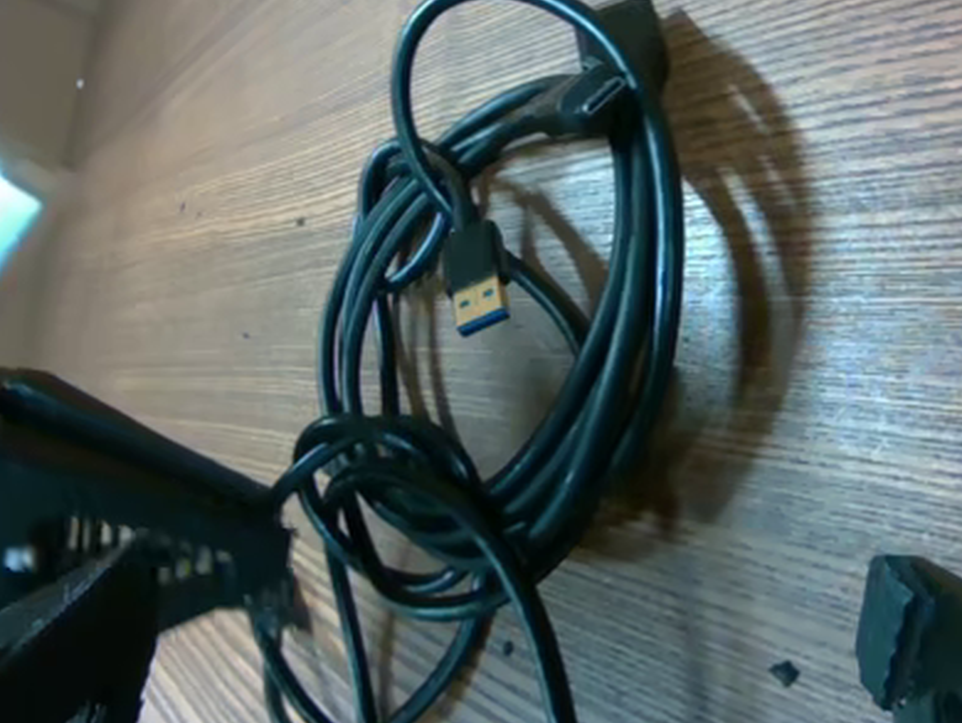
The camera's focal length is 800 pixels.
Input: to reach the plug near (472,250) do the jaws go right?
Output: No.
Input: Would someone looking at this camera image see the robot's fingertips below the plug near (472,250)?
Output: Yes.
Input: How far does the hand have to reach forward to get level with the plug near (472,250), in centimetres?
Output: 11 cm.
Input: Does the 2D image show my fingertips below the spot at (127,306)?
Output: Yes.
